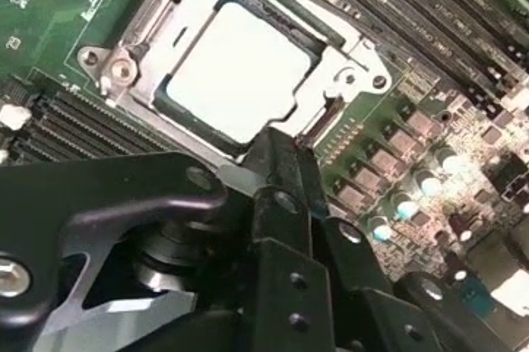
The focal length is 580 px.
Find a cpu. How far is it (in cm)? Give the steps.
Position in the image: (241, 70)
Edges: (195, 44), (289, 111)
Size in the image = √((289 - 195)² + (111 - 44)²) = 115 px
Real size ≈ 4.4 cm
Distance from the camera = focal length × real size / size in the image = 580 × 4.4 / 115 = 22.2 cm
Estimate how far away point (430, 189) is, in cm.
24.3
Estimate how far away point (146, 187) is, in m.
0.10
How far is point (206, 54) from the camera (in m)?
0.21
